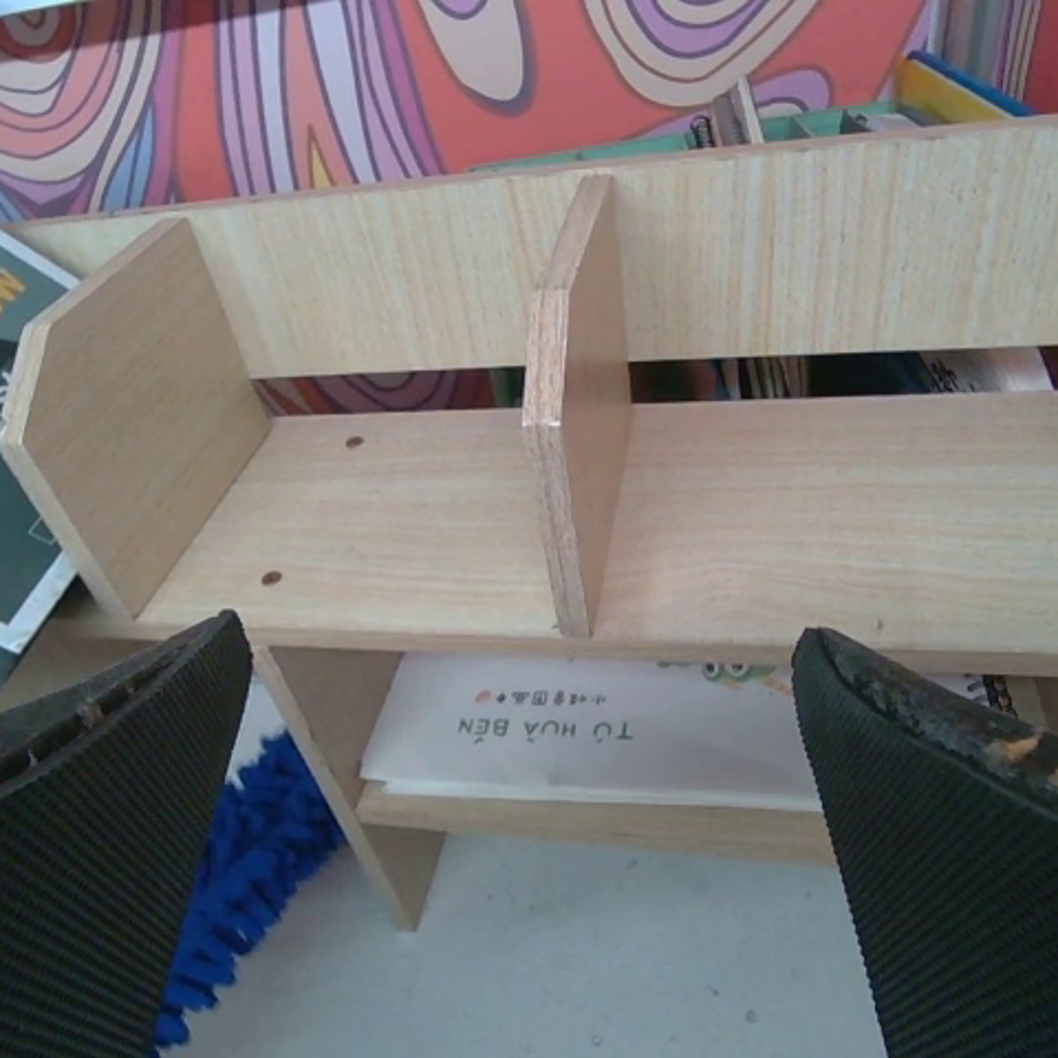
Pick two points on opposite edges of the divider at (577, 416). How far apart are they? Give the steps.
Real size ≈ 15.6 cm
Opposite edges: (577, 192), (577, 635)
Size in pixels = 635 − 192 = 443 px
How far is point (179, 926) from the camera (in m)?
0.121
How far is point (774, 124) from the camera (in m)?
0.632
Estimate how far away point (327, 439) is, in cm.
42.7
